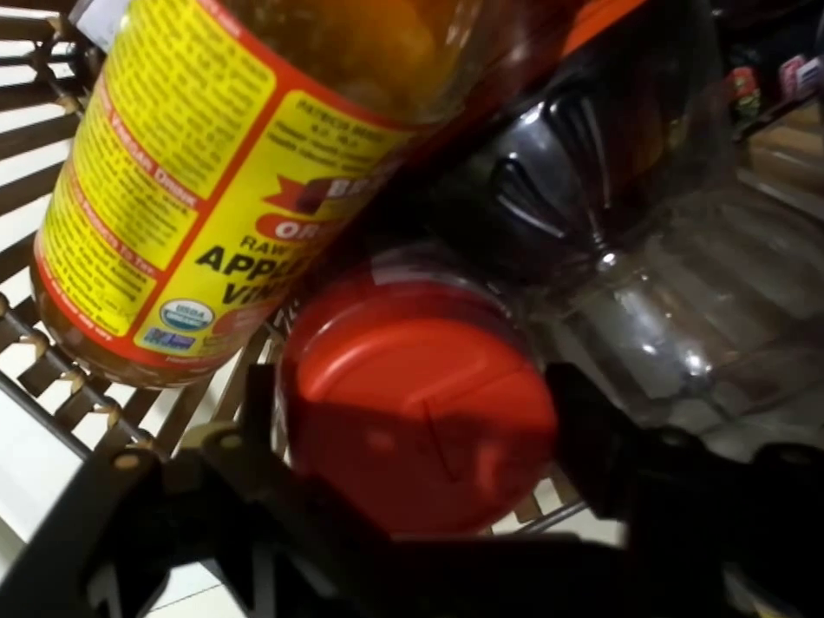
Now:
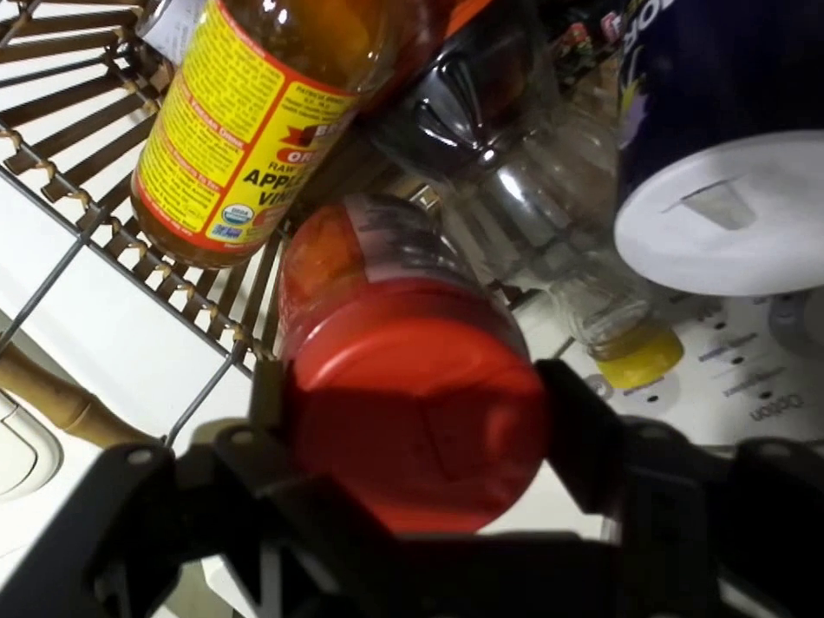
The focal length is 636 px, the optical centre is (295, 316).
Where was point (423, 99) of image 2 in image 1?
[511, 155]
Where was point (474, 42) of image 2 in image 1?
[605, 68]
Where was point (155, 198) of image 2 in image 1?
[56, 274]
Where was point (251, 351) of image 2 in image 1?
hidden
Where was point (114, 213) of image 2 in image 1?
[0, 286]
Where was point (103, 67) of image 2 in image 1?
[29, 71]
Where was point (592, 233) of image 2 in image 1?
[752, 389]
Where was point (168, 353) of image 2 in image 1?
hidden
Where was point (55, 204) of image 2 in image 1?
out of view
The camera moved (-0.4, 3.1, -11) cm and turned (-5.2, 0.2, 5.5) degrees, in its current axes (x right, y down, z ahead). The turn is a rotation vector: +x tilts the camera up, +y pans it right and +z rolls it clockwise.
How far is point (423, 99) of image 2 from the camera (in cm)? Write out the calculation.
Same point in image 1: (511, 155)
Lens distortion: small
With the camera's turn undone = (511, 155) rotated by (5.2, -0.2, -5.5) degrees = (495, 72)
Parallax in x = 495 − 423 = 72 px
Pixels from centre = 495 − 295 = 200 px
Depth = (focal length × move right − pixels from centre × move ahead) ÷ parallax = (636 × (-0.4) − 200 × (-11)) ÷ 72 = (-254.4 − (-2200)) ÷ 72 = 1945.6 ÷ 72 = 27.0 cm
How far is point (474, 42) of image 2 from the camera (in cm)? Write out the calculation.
Same point in image 1: (605, 68)
Lens distortion: small
With the camera's turn undone = (605, 68) rotated by (5.2, -0.2, -5.5) degrees = (587, -31)
Parallax in x = 587 − 474 = 113 px
Pixels from centre = 587 − 295 = 292 px
Depth = (focal length × move right − pixels from centre × move ahead) ÷ parallax = (636 × (-0.4) − 292 × (-11)) ÷ 113 = (-254.4 − (-3212)) ÷ 113 = 2957.6 ÷ 113 = 26.2 cm
